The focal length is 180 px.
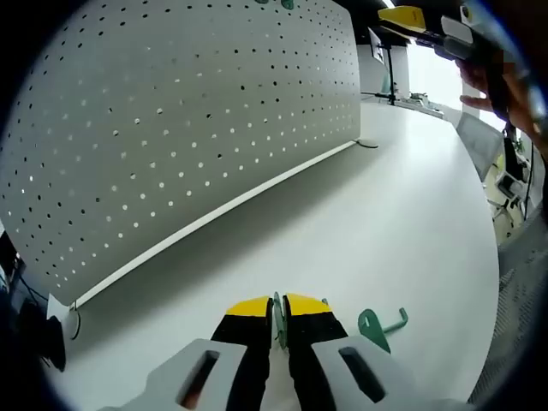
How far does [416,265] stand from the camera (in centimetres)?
13.4

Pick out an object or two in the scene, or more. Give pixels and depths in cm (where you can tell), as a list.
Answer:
- cable (368, 146)
- white perforated mounting plate (171, 128): 15.4 cm
- green hook (277, 306)
- white table (385, 232): 17.6 cm

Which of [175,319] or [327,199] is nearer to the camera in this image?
[175,319]

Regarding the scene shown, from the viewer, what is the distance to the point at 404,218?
185 mm

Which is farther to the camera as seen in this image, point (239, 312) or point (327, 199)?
point (327, 199)

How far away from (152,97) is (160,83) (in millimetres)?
16

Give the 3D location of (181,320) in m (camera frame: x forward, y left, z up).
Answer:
(0.126, 0.085, -0.099)

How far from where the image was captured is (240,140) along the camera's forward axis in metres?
0.215

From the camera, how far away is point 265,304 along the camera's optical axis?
0.092 m

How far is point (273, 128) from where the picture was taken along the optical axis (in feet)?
0.784

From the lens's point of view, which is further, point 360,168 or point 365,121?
point 365,121

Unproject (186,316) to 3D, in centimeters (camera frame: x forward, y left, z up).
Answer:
(13.0, 8.1, -9.5)

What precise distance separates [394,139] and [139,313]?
2.191ft

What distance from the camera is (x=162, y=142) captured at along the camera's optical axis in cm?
15.3

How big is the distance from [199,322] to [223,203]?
0.155 m

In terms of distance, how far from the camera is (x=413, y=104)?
7.007 ft

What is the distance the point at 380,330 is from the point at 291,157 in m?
0.265

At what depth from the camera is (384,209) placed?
0.672ft
